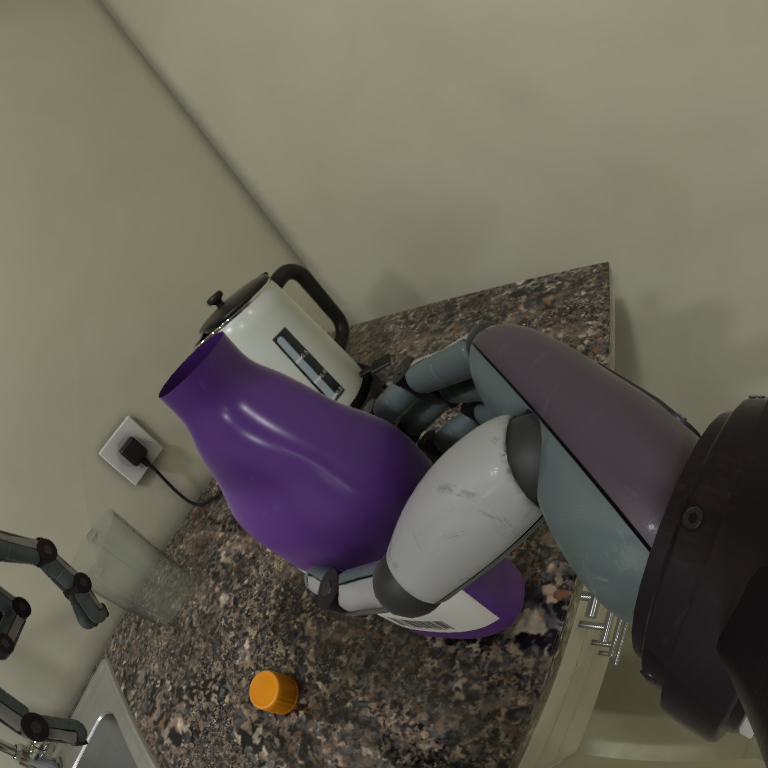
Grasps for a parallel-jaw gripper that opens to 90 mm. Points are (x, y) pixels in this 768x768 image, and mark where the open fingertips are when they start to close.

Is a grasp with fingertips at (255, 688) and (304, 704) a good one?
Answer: Yes

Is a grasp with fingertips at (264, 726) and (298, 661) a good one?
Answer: Yes

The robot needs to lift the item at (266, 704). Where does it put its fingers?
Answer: [[271, 723], [287, 664]]

